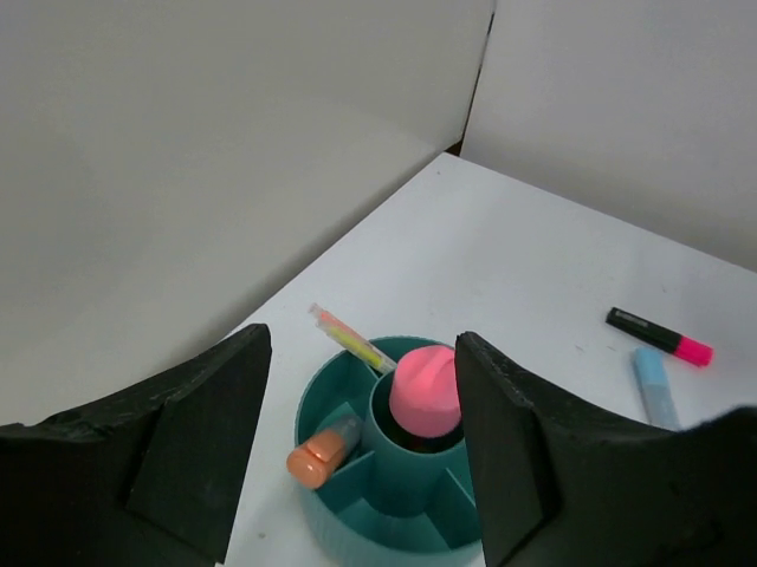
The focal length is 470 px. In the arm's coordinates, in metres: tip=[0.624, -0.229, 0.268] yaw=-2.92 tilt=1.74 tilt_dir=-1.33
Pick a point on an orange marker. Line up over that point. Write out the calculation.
Orange marker: pixel (314, 461)
Spot straight below the gripper: (343, 529)
Error right in the image ≈ -0.017 m
Error up in the image ≈ 0.023 m
Image right, in the arm's axes = (cos(yaw), sin(yaw)) = (cos(-2.92), sin(-2.92)) = (-0.976, -0.220)
Image up, in the arm's axes = (-sin(yaw), cos(yaw)) = (0.220, -0.976)
Move = error right × image right + error up × image up = -0.017 × (-0.976, -0.220) + 0.023 × (0.220, -0.976) = (0.022, -0.019) m
Goal = tip + move = (0.624, -0.229) + (0.022, -0.019) = (0.646, -0.248) m
Distance to move = √(0.022² + (-0.019)²) = 0.029 m
Lined up before moving (within 0.02 m)? 0.029 ≥ 0.02, so no
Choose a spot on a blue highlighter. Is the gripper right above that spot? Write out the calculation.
Blue highlighter: pixel (647, 359)
Spot straight below the gripper: (343, 529)
Error right in the image ≈ 0.294 m
Error up in the image ≈ 0.202 m
Image right, in the arm's axes = (cos(yaw), sin(yaw)) = (cos(-2.92), sin(-2.92)) = (-0.976, -0.220)
Image up, in the arm's axes = (-sin(yaw), cos(yaw)) = (0.220, -0.976)
Move = error right × image right + error up × image up = 0.294 × (-0.976, -0.220) + 0.202 × (0.220, -0.976) = (-0.243, -0.262) m
Goal = tip + move = (0.624, -0.229) + (-0.243, -0.262) = (0.381, -0.491) m
Distance to move = √((-0.243)² + (-0.262)²) = 0.357 m
Lined up (within 0.02 m)? 0.357 ≥ 0.02, so no
